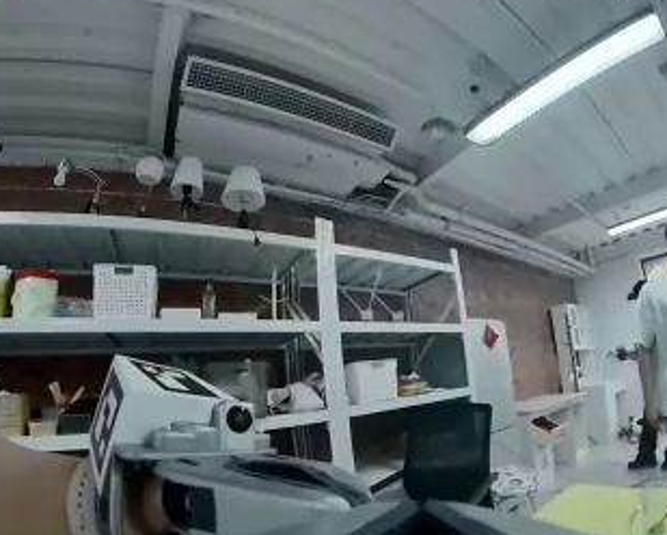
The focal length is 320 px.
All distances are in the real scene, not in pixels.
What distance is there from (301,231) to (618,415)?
4.648m

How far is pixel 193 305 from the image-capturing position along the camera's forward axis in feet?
6.263

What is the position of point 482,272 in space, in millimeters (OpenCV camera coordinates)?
(1568, 15, 3237)

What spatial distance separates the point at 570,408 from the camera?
8.085 ft

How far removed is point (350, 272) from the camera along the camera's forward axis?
2.053 metres

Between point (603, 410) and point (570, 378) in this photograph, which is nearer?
point (603, 410)

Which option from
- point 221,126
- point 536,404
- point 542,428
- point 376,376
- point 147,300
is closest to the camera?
point 147,300

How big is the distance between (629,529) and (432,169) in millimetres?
2475

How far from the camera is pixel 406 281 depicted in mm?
2291

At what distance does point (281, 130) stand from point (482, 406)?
1.823 metres

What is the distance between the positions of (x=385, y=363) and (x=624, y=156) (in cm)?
282.3

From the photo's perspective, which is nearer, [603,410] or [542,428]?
[542,428]

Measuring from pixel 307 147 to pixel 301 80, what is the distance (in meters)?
0.394

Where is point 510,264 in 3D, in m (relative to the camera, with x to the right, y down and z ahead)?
(2.109, -0.108, 3.568)

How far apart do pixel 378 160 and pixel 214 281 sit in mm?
1286

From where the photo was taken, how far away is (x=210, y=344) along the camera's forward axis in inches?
64.28

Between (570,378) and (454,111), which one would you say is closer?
(454,111)

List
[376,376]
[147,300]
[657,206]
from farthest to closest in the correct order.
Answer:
[657,206], [376,376], [147,300]

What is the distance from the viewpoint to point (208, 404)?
0.197 metres

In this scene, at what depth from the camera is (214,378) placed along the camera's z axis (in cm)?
121.7

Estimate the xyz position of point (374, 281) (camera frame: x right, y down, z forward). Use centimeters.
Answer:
(27.9, 9.3, 225.8)

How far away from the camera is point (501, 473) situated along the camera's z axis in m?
1.423

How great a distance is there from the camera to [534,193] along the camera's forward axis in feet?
9.584
